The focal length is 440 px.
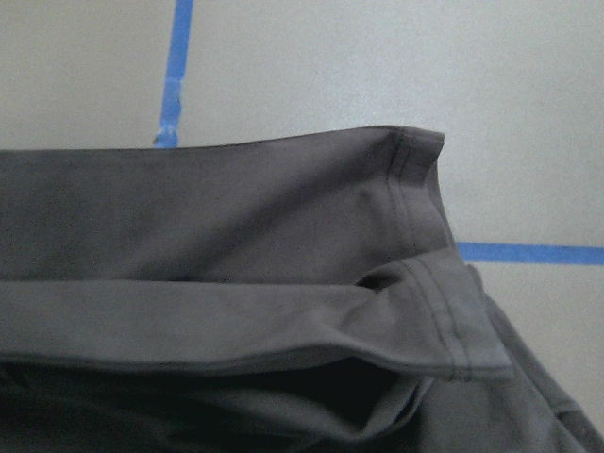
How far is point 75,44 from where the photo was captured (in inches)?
9.27

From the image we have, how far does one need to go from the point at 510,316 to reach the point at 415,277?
0.226 feet

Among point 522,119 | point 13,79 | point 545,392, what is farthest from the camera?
point 522,119

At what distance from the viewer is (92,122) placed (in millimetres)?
217

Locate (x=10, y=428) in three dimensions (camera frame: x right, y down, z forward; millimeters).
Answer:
(-108, 76, 161)

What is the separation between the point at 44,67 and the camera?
0.23m

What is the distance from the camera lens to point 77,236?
0.19m

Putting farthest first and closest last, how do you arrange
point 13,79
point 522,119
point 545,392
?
point 522,119, point 13,79, point 545,392

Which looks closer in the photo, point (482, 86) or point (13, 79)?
point (13, 79)

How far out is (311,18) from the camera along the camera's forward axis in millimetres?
273

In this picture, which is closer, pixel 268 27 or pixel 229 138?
pixel 229 138

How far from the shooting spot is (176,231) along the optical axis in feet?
0.64

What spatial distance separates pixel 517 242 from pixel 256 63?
17.2 cm

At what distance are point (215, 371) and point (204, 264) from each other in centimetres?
5.2

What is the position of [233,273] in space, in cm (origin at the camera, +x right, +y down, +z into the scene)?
(-3.1, 2.1, 19.4)

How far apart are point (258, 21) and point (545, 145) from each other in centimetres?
18.6

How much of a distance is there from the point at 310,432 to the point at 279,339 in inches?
1.45

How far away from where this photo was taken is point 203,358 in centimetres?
15.6

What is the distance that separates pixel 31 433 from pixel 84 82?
0.17 m

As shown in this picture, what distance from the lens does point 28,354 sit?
15.3cm

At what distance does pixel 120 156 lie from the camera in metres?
0.21

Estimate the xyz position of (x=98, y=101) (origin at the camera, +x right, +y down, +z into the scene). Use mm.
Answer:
(-105, -63, 223)

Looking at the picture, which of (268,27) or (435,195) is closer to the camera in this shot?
(435,195)
